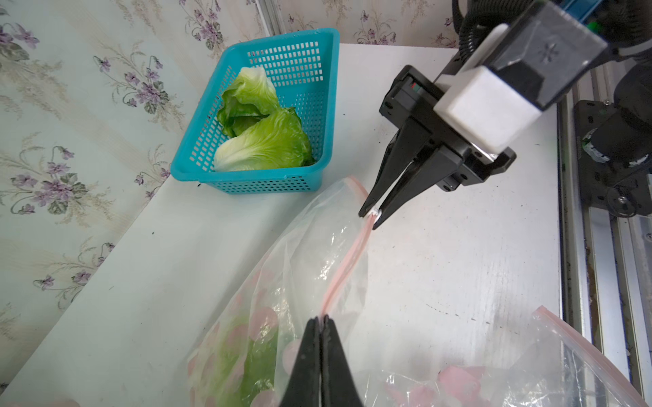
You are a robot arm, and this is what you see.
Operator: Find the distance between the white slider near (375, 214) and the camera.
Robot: The camera is 0.194 m from the white slider near (375, 214).
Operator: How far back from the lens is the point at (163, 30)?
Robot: It's about 0.478 m away.
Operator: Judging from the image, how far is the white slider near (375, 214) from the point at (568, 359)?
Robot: Roughly 0.289 m.
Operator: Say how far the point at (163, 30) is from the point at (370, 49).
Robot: roughly 0.475 m
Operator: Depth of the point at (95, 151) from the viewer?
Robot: Looks like 0.418 m.
